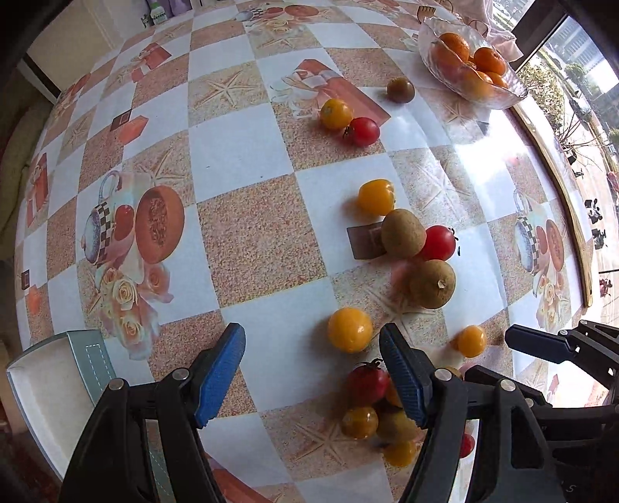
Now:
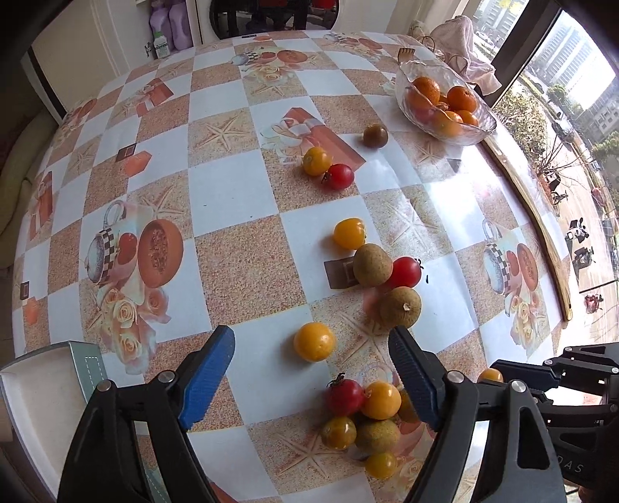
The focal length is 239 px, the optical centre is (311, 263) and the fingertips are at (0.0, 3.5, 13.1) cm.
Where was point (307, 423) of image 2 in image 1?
[326, 409]
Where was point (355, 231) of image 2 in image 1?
[383, 194]
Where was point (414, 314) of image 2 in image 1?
[449, 292]
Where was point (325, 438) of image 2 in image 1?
[345, 428]
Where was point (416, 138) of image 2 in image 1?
[443, 96]
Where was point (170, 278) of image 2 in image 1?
[170, 252]
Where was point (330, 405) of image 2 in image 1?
[352, 393]
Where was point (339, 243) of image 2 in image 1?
[364, 208]
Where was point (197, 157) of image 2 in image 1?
[199, 115]
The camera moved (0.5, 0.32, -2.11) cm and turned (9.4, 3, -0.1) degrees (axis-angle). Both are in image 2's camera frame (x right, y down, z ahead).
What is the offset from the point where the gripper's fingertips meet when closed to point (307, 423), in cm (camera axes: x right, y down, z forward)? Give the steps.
Match in image 1: (326, 409)
Lens distortion: too large to triangulate
Estimated depth ~ 12.8 cm
Right of the camera ~ -0.3 cm
Down from the camera ~ 10.1 cm
From the fingertips = (right, down, depth) - fingertips = (-0.3, 10.1, 12.8) - (0.0, 3.5, 13.1) = (-0.3, 6.6, -0.3) cm
Between the fingers? no
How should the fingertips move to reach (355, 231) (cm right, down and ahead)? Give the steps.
Match in image 1: (383, 194)
Lens distortion: too large to triangulate
Estimated depth ~ 14.9 cm
Right of the camera = (x - centre x) * depth / focal length = (355 - 311) * 14.9 / 239 = 2.7 cm
Down from the camera = (y - centre y) * depth / focal length = (231 - 263) * 14.9 / 239 = -2.0 cm
From the fingertips = (right, down, depth) - fingertips = (2.7, -2.0, 14.9) - (0.0, 3.5, 13.1) = (2.7, -5.5, 1.8) cm
Between the fingers? no
